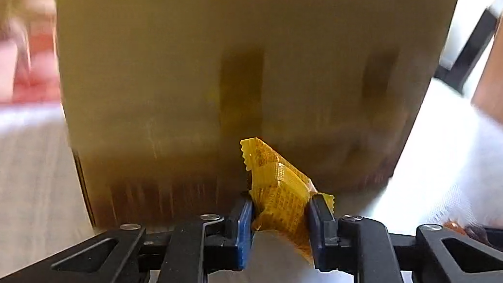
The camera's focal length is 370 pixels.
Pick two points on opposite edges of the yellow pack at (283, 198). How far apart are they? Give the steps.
Real size ~ 2.5 cm
Edge pixels: (253, 203), (316, 194)
Apparent size = sqrt((316 - 253)**2 + (203 - 194)**2) = 64 px
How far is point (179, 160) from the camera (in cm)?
23.6
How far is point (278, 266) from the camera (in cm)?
25.9
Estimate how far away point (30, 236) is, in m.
0.227
